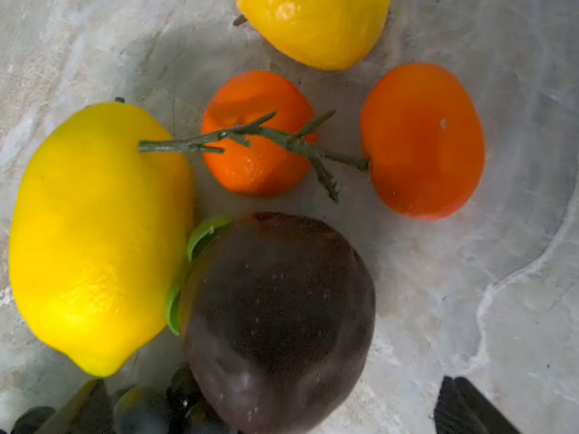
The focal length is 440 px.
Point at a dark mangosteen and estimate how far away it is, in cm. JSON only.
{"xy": [279, 322], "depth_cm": 11.1}
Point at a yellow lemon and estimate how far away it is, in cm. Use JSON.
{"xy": [97, 234], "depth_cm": 14.4}
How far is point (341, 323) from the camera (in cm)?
11.6
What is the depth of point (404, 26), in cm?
16.5
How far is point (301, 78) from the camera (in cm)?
17.5
